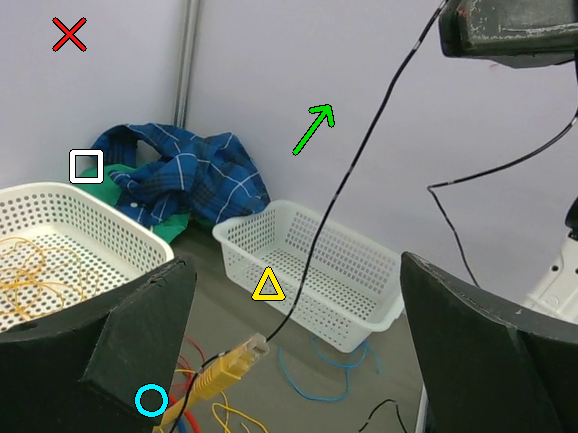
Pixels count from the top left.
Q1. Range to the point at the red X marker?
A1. 58.4 centimetres

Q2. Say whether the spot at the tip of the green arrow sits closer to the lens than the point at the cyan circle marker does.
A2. no

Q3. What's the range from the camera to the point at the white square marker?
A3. 71.6 centimetres

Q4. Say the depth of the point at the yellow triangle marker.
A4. 60.5 centimetres

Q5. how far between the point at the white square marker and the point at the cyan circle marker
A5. 73.6 centimetres

